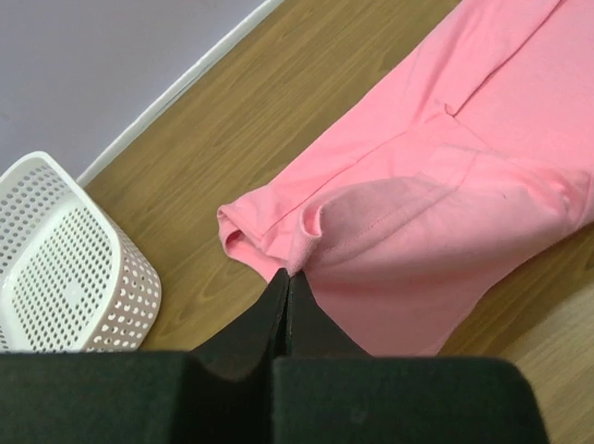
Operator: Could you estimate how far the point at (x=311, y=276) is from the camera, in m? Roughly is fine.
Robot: 0.15m, roughly.
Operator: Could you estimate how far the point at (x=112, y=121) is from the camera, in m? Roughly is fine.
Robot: 0.65m, roughly.
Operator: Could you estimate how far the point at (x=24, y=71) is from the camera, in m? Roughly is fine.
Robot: 0.56m, roughly.
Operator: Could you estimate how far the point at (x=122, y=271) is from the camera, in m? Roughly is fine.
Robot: 0.40m, roughly.
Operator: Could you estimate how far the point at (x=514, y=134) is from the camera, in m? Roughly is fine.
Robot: 0.34m, roughly.
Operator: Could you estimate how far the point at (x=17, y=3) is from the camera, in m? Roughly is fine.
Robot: 0.51m, roughly.
